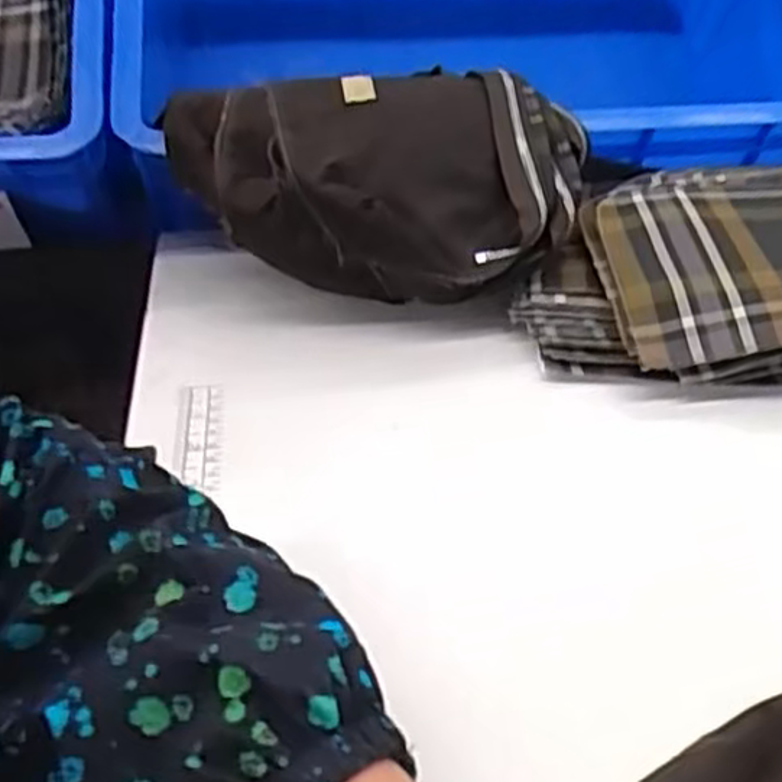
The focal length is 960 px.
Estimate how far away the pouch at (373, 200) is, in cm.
57.8
